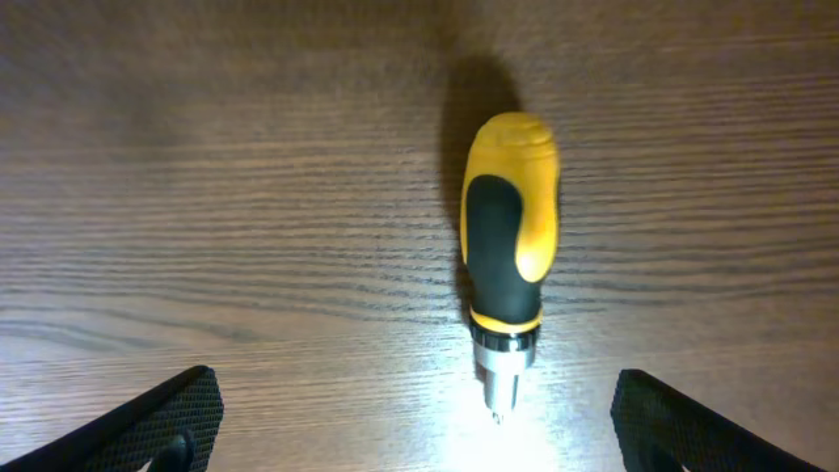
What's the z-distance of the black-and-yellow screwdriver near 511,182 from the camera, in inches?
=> Approximately 4.6 inches
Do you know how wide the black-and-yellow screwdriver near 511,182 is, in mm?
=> Approximately 25 millimeters
